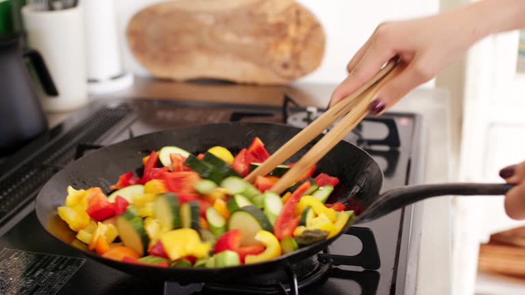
is the red bell pepper slice seen at x=288, y=213 thinner than 3 centimetres across
Return JSON. -> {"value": true}
